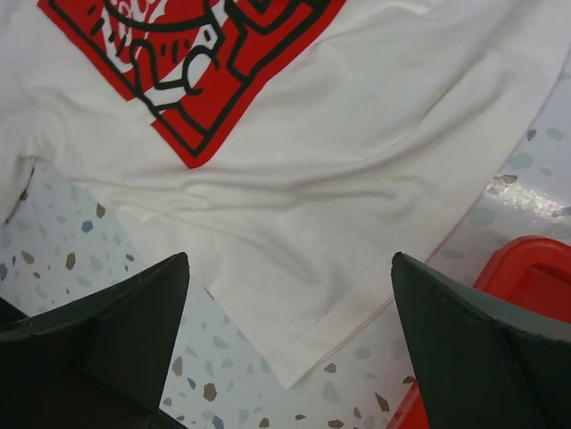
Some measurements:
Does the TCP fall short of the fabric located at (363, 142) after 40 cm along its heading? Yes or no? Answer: No
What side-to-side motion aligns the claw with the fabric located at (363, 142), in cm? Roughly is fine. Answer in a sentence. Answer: The side-to-side move that centers the gripper on the fabric located at (363, 142) is 6 cm right.
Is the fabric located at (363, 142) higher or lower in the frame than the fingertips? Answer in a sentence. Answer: In the frame, the fabric located at (363, 142) appears higher than the fingertips.
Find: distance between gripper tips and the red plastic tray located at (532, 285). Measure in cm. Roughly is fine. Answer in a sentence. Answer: The gap from the gripper tips to the red plastic tray located at (532, 285) is around 21 cm.
